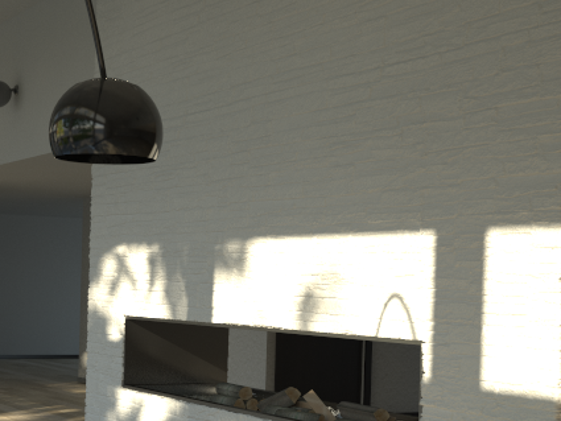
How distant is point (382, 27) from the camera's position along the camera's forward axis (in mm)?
4685

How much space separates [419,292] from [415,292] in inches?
1.0

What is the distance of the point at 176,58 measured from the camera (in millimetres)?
6149

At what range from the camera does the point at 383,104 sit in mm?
4650

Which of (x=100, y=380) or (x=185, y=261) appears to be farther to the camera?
(x=100, y=380)

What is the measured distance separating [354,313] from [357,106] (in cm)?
83

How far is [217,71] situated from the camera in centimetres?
578

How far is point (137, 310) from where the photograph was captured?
6.37 metres

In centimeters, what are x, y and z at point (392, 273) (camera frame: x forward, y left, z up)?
(452, -42, -24)

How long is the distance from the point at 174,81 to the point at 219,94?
0.51 metres

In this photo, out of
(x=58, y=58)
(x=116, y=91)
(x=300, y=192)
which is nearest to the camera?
(x=116, y=91)

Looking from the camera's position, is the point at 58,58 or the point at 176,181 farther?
the point at 58,58

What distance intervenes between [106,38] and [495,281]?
3579mm

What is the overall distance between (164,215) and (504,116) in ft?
8.24

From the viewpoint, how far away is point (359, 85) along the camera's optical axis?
4.80 metres

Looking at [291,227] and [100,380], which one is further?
[100,380]

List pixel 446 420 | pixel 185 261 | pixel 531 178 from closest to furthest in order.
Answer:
pixel 531 178
pixel 446 420
pixel 185 261

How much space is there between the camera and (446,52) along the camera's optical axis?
437 cm

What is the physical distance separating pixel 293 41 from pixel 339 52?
0.36 m

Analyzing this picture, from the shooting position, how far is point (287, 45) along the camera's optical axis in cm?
525

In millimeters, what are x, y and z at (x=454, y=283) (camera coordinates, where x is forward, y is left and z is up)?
(4237, -612, -261)

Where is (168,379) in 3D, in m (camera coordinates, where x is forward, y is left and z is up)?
(6.65, 0.64, -0.97)

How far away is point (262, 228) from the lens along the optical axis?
17.5 feet
